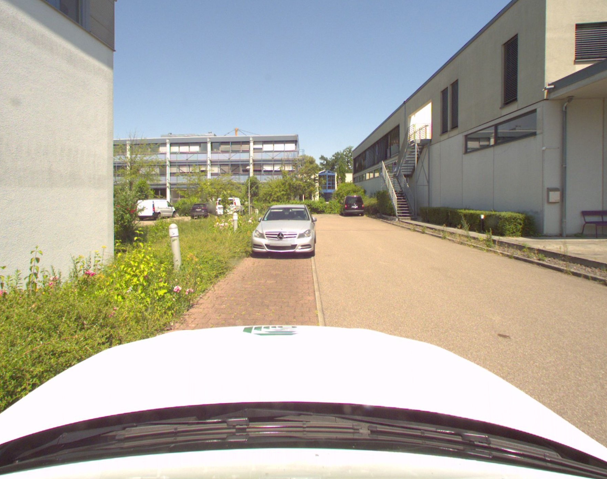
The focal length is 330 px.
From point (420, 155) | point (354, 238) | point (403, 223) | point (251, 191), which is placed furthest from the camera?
point (251, 191)

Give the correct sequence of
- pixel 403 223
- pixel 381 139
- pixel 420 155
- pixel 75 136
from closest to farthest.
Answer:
pixel 75 136 → pixel 403 223 → pixel 420 155 → pixel 381 139

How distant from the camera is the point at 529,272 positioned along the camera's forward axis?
7791mm

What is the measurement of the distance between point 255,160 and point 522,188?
3544 cm

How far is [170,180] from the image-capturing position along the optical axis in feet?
147

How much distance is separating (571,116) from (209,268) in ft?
43.7

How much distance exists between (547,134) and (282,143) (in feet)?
116

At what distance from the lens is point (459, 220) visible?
1619 cm

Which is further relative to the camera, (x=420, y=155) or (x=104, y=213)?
(x=420, y=155)

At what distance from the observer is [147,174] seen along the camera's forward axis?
3948cm

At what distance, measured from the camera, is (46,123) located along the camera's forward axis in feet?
23.1

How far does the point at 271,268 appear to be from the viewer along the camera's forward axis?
775 centimetres

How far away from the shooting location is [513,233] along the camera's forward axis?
1274cm

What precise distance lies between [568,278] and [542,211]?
6.54 m

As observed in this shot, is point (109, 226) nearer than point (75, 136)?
No

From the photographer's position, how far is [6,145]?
6.11 meters

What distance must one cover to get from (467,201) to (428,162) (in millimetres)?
6022

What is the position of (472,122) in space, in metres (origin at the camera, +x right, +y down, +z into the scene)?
(8.28, -5.78, 17.03)

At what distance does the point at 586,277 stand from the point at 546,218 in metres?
6.13

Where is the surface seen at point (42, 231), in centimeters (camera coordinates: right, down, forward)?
(-619, -16, 723)

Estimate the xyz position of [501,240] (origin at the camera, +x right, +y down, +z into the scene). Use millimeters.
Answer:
(6059, -28, 11200)

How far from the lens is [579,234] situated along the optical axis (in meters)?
12.5
